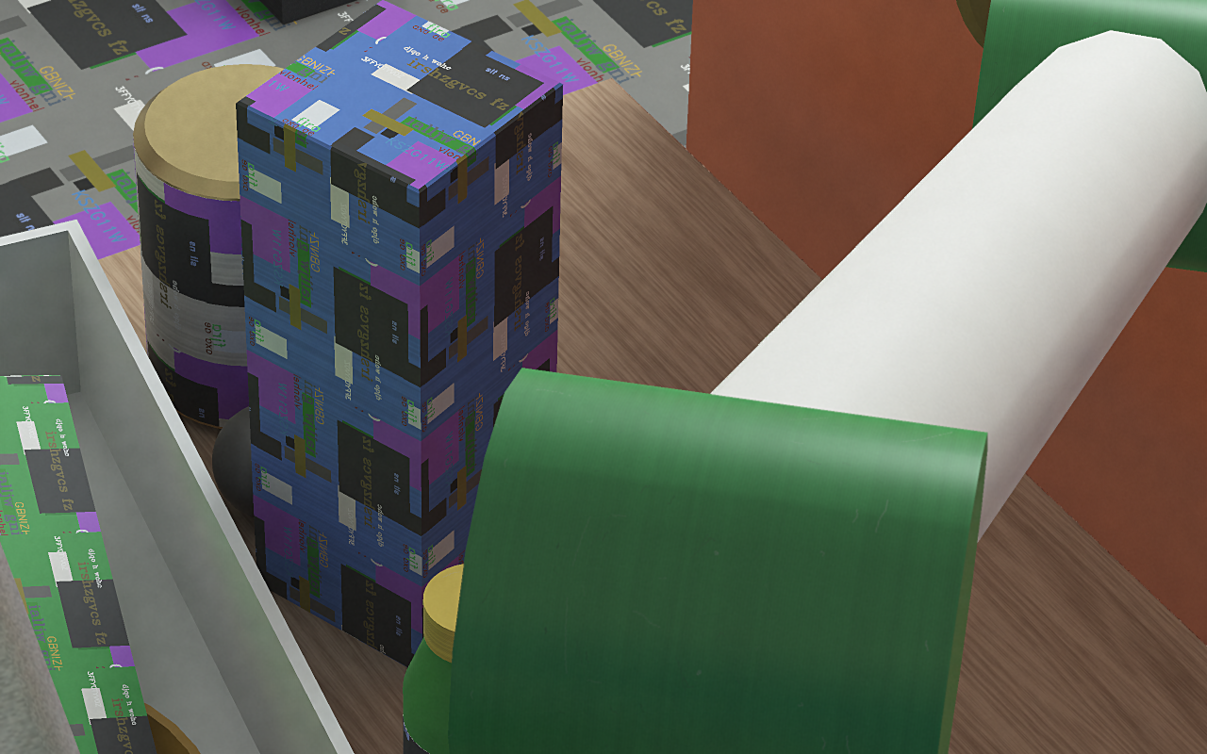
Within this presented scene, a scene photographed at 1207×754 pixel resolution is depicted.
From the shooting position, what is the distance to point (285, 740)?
4.007 feet

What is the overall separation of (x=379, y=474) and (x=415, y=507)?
16 mm

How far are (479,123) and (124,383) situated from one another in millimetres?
195

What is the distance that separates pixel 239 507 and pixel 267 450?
0.192ft

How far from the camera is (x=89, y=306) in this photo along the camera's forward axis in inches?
52.85

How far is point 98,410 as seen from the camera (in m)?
1.370

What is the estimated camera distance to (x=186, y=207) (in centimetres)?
131.7

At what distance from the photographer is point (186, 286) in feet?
4.398

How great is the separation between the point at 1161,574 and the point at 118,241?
5.262 feet

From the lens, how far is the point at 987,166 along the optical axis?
72.5 centimetres

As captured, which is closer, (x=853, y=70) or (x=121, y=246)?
(x=853, y=70)

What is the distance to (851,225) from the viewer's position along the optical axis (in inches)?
59.66

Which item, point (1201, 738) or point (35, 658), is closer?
point (35, 658)

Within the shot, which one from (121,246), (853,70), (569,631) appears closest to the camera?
(569,631)

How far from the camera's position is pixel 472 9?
3138 millimetres

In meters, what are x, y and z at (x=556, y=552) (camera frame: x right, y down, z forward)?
(-0.006, 0.024, 0.536)

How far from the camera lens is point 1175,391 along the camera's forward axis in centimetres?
136.1

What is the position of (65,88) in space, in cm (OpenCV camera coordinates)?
(-41.2, -22.1, 304.6)

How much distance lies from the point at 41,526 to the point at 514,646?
0.724m

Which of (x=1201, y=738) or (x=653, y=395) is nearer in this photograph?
(x=653, y=395)

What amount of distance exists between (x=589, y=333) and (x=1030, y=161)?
70.0cm

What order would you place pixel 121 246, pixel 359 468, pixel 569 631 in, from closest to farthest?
pixel 569 631
pixel 359 468
pixel 121 246

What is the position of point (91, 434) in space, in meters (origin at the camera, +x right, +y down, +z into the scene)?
(-0.177, 0.020, 1.374)
